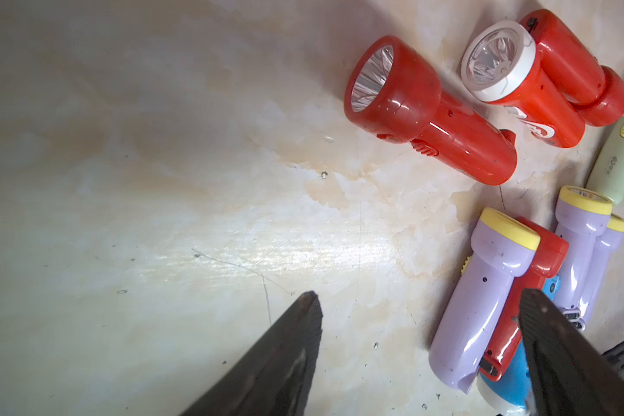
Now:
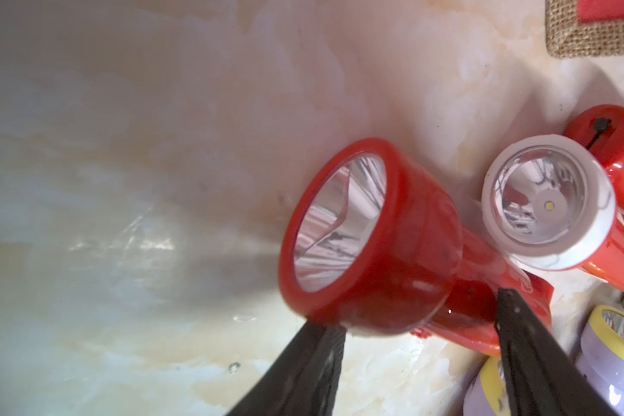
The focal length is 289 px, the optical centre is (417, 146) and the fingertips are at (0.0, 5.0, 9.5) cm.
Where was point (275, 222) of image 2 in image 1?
[341, 76]
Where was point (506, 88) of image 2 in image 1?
[467, 2]
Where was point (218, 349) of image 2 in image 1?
[315, 159]
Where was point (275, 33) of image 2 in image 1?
out of view
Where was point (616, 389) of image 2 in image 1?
[581, 236]
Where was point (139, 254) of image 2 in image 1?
[275, 87]
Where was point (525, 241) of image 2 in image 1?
[487, 80]
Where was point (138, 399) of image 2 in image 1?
[276, 182]
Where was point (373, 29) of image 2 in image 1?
out of view
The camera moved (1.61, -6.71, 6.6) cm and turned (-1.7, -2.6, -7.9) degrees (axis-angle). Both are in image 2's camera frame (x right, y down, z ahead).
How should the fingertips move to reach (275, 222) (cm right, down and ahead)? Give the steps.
Match in image 1: (341, 76)
Lens distortion: small
With the camera's turn undone = (341, 76) rotated by (1.7, 2.6, 7.9) degrees = (365, 59)
Disparity in y = 59 − 222 = -163 px
Pixels from centre = 59 − 146 = -87 px
Depth = (focal length × move down − pixels from centre × move ahead) ÷ disparity = (289 × (-6.71) − (-87) × 6.6) ÷ (-163) = (-1939.19 − (-574.2)) ÷ (-163) = -1364.99 ÷ (-163) = 8.4 cm
Right of the camera = (x − centre x) × depth ÷ focal length = (275 − 417) × 8.4 ÷ 289 = -4.1 cm
Down from the camera = (y − centre y) × depth ÷ focal length = (222 − 146) × 8.4 ÷ 289 = 2.2 cm
Offset = (right, down, depth) − fingertips = (-4.1, 2.2, 8.4) − (0.0, 5.0, 9.5) = (-4.1, -2.8, -1.1) cm
Would closing now pinch that exact spot? no
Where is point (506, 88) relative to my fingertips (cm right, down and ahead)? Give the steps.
Match in image 1: (467, 2)
Lens distortion: small, but non-square pixels can throw off triangulation
Depth by eye ≈ 12.3 cm
Right of the camera ≈ 3.8 cm
Down from the camera ≈ -2.3 cm
Offset = (right, down, depth) − fingertips = (3.8, -2.3, 12.3) − (0.0, 5.0, 9.5) = (3.8, -7.3, 2.8) cm
Would closing now pinch that exact spot? no
